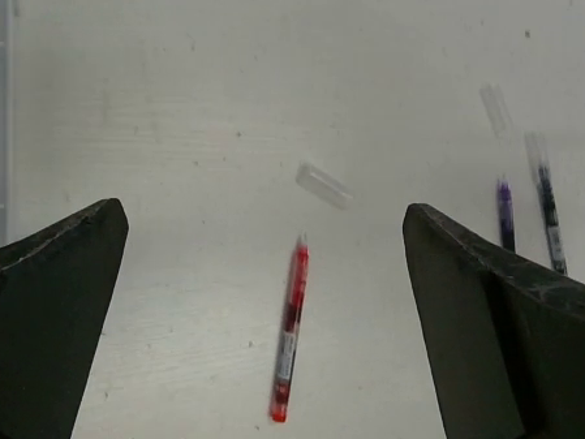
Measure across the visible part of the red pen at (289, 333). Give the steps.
Actual span: about 12.1 cm
Endpoints: (277, 421), (303, 238)
Span in the image = sqrt((303 - 277)^2 + (421 - 238)^2) = 185 px
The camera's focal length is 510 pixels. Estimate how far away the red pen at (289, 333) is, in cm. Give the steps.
Depth = focal length * actual span / span in the image = 510 * 12.1 / 185 = 33.4 cm
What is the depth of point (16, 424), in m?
0.09
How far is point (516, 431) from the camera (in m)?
0.08
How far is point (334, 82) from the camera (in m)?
0.37
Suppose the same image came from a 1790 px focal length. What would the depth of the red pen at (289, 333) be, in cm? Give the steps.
Depth = focal length * actual span / span in the image = 1790 * 12.1 / 185 = 117.1 cm
